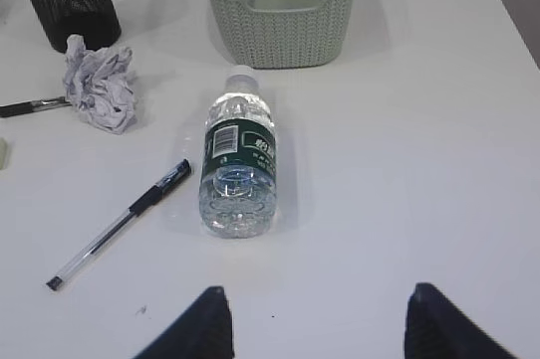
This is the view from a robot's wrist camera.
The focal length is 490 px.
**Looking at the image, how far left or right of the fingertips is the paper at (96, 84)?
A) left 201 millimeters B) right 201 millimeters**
A

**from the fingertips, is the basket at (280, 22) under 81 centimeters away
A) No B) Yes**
B

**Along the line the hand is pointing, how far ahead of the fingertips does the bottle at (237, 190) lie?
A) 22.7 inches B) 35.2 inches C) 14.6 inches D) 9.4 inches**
D

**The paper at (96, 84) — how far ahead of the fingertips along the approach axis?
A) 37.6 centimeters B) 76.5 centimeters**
A

